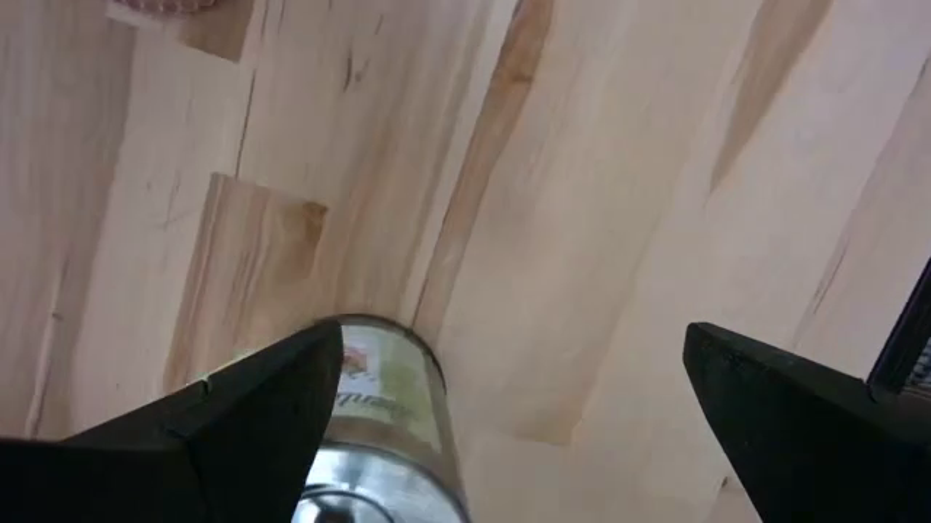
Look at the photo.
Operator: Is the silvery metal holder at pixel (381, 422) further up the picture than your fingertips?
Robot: No.
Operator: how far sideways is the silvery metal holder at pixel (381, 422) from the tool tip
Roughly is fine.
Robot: From here, 3 cm left.
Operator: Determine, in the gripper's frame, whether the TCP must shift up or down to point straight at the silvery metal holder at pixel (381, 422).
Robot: It's down in the gripper's frame.
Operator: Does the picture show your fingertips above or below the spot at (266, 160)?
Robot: The fingertips appear below the spot at (266, 160) in the picture.
